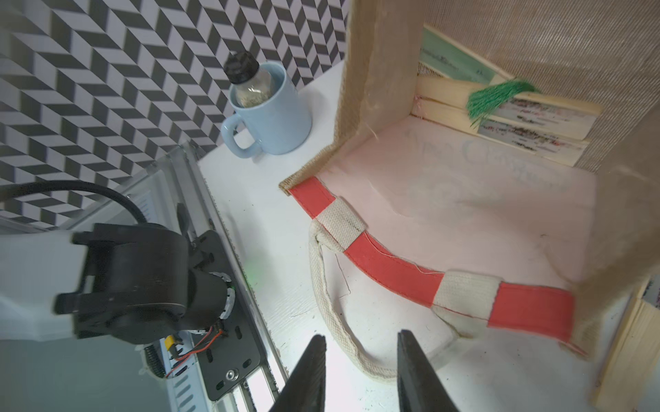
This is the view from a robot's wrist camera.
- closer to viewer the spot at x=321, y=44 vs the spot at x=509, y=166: spot at x=509, y=166
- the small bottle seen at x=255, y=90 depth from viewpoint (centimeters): 32.5
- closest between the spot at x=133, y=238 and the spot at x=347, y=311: spot at x=133, y=238
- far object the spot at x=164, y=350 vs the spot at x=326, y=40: spot at x=326, y=40
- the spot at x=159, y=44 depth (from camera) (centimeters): 34.2
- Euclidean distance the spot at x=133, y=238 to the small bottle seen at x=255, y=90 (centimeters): 23.0
